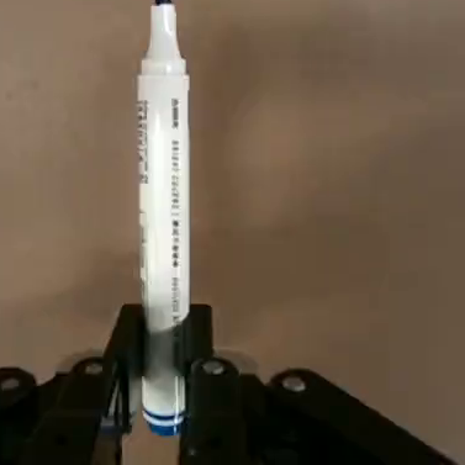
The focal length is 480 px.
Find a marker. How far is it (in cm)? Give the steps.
Location: (162, 85)
Opposite edges: (140, 208), (188, 207)
Apparent span = sqrt((188 - 140)**2 + (208 - 207)**2) = 48 px
True span ~ 1.3 cm
Depth = focal length * true span / apparent span = 480 * 1.3 / 48 = 13.0 cm
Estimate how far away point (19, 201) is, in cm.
18.7
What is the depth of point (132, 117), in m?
0.181
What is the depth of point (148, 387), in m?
0.141
